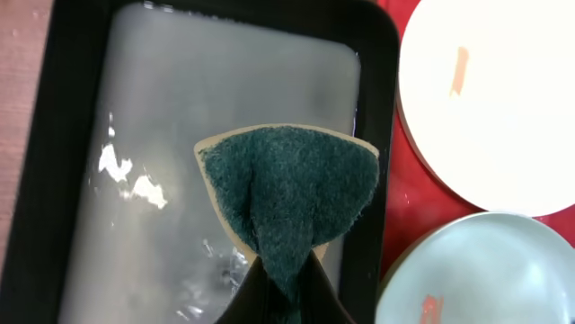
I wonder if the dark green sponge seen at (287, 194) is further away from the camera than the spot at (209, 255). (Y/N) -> N.
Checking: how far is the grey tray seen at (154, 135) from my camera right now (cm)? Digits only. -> 18.4
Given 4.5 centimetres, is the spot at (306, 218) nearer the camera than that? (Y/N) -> N.
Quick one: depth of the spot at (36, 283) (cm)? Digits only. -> 15.3
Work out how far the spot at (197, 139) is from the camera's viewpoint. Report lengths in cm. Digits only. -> 18.8
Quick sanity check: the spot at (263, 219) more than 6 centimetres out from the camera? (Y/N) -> Y.
